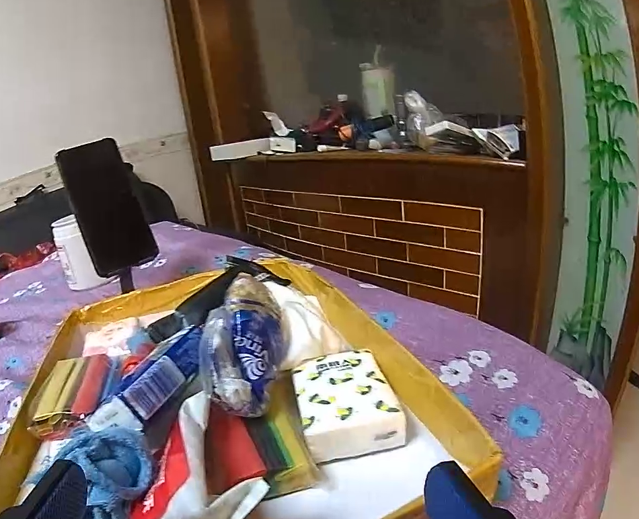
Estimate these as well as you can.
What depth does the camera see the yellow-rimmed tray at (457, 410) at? Estimated at 17.6 centimetres.
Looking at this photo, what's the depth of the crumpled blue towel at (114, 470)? It's 14.3 centimetres away.
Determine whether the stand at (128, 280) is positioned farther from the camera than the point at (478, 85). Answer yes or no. no
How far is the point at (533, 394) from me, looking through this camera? 23.6 centimetres.
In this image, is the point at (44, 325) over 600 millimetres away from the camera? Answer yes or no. no
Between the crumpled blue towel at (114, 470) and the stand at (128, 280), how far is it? They're about 34.3 centimetres apart.
